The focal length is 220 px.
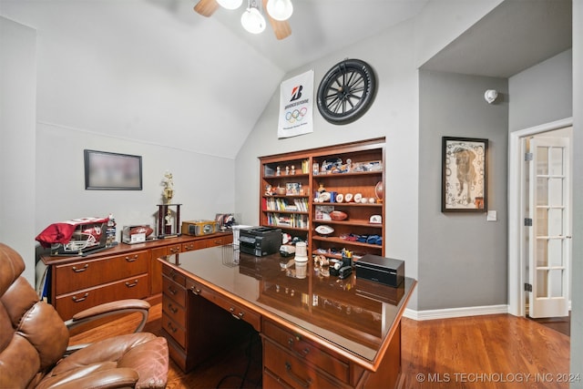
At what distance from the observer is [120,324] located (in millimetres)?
2238

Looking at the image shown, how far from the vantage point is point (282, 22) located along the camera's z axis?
6.04 ft

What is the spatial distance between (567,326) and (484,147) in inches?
79.1

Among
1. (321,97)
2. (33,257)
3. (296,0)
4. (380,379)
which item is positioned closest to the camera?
(380,379)

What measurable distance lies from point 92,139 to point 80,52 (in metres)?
0.96

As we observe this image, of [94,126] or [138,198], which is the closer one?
[94,126]

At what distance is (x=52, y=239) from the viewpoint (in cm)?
209

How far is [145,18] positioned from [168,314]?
2807 millimetres

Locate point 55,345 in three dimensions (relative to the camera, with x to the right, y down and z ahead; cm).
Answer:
(-120, 77, 110)

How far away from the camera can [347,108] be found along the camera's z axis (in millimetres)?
2869

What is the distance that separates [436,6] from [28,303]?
3.70 metres

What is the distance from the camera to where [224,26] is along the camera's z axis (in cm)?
258

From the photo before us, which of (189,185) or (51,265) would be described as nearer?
(51,265)

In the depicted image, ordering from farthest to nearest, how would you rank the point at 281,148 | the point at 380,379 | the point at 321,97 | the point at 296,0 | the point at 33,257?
1. the point at 281,148
2. the point at 321,97
3. the point at 296,0
4. the point at 33,257
5. the point at 380,379

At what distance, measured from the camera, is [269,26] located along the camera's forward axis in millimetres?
2600

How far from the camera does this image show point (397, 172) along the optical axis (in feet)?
8.14

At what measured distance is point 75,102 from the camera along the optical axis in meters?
2.34

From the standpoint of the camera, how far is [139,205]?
3078mm

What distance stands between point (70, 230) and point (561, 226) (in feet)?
17.2

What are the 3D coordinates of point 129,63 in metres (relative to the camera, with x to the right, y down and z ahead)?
(-1.77, -1.44, 2.38)

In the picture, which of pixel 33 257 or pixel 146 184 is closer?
pixel 33 257

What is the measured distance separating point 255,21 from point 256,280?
76.2 inches

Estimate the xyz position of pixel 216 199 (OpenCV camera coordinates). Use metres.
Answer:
(-1.41, 0.09, 4.06)
